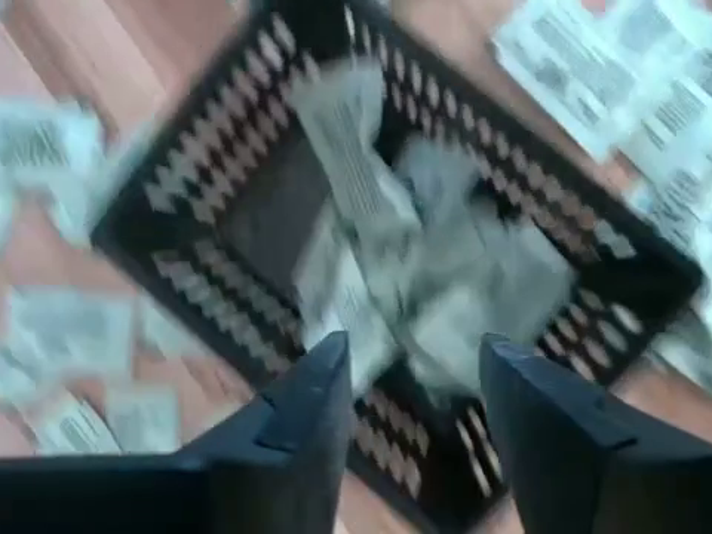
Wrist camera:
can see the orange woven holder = false
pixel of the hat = not found
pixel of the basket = column 235, row 177
